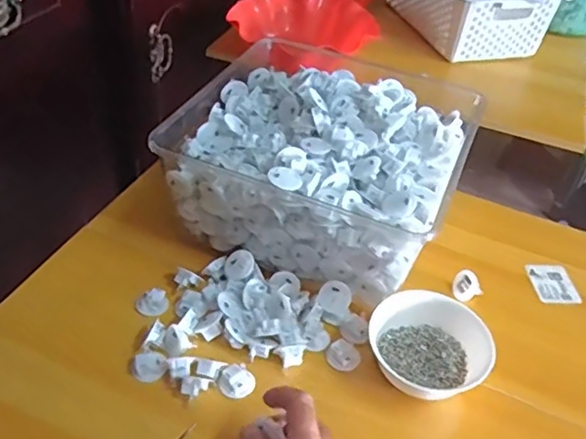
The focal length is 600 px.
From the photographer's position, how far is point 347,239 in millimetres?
586

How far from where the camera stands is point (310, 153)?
0.62m

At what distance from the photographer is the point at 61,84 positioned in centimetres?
77.6

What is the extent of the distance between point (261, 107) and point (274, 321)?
10.24 inches

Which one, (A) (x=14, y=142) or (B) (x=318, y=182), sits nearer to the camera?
(B) (x=318, y=182)

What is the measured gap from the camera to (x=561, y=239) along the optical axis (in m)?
0.77

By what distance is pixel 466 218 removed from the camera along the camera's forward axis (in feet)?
2.54

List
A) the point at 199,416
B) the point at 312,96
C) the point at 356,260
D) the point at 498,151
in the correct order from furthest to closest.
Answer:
1. the point at 498,151
2. the point at 312,96
3. the point at 356,260
4. the point at 199,416

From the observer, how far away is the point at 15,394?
0.55 m

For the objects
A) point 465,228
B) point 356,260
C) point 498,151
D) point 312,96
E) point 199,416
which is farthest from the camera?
point 498,151

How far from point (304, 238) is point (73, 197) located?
1.348 ft

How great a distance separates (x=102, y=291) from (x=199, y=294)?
4.23 inches

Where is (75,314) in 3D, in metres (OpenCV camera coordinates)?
(-0.225, 0.098, 0.618)

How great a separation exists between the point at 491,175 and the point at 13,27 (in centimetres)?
139.7

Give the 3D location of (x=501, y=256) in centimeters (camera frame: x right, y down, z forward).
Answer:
(24.9, 4.4, 72.9)

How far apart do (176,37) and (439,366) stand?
2.065ft

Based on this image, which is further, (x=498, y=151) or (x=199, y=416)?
(x=498, y=151)

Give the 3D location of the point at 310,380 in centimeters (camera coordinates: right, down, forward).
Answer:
(1.6, 15.4, 57.8)

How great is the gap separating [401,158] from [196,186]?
0.717ft

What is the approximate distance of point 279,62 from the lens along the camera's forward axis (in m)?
0.85

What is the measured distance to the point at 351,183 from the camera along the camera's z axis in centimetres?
62.5

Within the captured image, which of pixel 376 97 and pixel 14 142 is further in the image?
pixel 14 142

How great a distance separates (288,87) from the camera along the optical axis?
2.341 ft
